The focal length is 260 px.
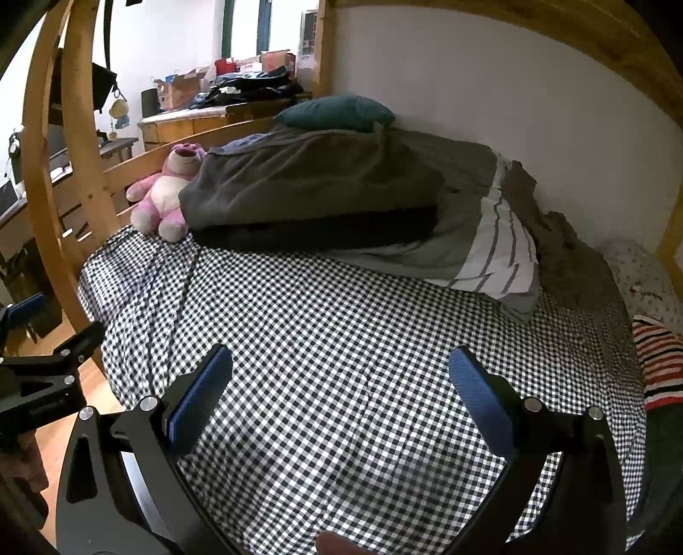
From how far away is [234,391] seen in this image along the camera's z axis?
0.317 m

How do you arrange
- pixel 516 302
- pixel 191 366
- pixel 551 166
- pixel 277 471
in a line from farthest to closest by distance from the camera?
pixel 551 166 → pixel 516 302 → pixel 191 366 → pixel 277 471

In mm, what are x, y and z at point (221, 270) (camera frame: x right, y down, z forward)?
(-241, -13, 485)

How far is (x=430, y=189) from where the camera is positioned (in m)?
0.429

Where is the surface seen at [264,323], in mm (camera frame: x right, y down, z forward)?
(-126, 75, 407)

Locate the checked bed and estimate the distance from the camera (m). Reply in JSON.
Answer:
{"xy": [342, 342], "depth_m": 0.395}

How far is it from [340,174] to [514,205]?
56.3 cm

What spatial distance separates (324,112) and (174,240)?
1.940 feet

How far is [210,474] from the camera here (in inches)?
8.94

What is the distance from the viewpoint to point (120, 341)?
1.066 feet

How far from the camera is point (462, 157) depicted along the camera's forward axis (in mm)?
809

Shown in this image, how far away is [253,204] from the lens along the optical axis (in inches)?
18.05

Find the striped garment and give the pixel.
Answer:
(655, 363)

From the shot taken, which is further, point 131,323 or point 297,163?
point 297,163

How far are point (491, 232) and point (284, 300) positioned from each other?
0.426m

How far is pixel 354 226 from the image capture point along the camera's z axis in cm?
46.2

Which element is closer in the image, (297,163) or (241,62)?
(297,163)

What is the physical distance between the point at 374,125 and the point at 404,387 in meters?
0.567

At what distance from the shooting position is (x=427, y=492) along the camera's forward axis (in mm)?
235
